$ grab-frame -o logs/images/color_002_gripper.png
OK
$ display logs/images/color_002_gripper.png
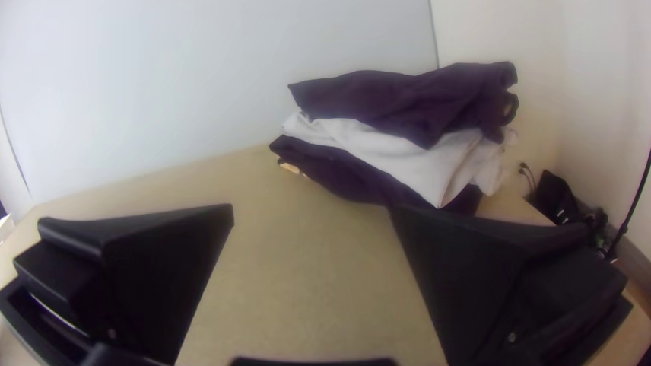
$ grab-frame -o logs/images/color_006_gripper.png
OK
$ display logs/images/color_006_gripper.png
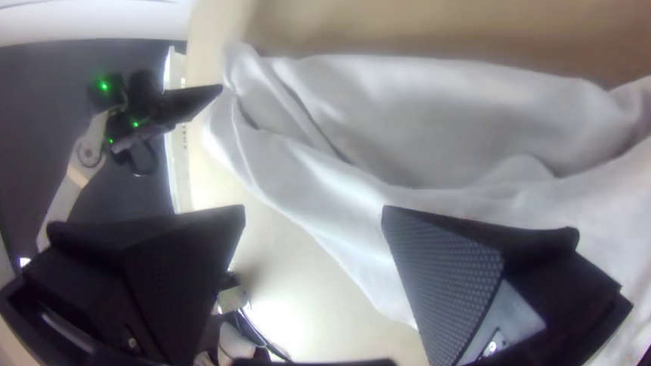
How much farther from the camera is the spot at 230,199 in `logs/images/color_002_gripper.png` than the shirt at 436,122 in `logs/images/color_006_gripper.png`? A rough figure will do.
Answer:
21cm.
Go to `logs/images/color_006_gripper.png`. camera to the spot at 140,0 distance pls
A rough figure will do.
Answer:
69cm.
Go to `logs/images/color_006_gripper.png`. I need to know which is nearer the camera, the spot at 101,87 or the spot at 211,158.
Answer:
The spot at 101,87.
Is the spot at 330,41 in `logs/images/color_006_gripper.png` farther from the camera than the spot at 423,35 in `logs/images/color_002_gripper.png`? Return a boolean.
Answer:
False
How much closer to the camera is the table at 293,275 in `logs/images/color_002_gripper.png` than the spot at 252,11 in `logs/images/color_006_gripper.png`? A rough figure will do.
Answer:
6cm.
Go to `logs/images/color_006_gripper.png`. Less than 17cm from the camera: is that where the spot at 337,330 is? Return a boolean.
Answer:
False
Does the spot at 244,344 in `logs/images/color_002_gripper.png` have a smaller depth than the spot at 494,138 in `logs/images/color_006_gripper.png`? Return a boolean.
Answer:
False
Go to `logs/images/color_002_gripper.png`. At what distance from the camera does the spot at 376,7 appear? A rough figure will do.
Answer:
61cm.
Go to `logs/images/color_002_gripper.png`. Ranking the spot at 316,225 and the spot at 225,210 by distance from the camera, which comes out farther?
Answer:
The spot at 316,225.
